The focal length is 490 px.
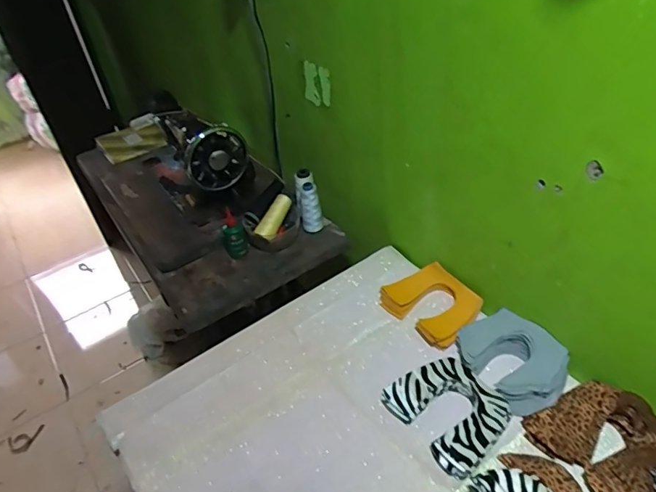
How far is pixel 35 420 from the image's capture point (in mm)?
1537

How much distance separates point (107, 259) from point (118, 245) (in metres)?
0.12

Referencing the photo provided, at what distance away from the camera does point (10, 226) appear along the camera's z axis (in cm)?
250.6

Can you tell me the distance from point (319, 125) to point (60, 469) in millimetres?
1246

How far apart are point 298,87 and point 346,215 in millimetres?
300

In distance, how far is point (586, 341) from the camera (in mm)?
704

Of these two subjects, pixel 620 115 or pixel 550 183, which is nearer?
pixel 620 115

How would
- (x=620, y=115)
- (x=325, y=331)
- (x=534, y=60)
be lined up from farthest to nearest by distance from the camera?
(x=325, y=331)
(x=534, y=60)
(x=620, y=115)

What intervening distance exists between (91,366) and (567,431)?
1.58 meters

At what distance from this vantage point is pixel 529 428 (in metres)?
0.67

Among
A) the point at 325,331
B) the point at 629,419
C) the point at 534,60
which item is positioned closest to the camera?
the point at 534,60

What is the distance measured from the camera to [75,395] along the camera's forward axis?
5.428 ft

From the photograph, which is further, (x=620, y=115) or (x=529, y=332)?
(x=529, y=332)

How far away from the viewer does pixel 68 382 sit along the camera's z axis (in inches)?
66.37

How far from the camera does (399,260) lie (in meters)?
0.96

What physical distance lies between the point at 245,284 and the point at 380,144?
38.0cm

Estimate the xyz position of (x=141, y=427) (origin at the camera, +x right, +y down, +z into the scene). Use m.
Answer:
(-0.281, 0.273, 0.731)

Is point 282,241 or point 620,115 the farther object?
point 282,241

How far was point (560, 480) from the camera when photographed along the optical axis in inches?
24.25

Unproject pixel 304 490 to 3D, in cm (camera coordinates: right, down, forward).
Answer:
(-3.1, 33.2, 65.7)

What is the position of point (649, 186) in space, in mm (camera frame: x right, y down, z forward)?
(345, -63, 525)

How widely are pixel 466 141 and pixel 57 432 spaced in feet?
4.92

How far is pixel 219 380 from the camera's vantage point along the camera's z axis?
79.6 cm
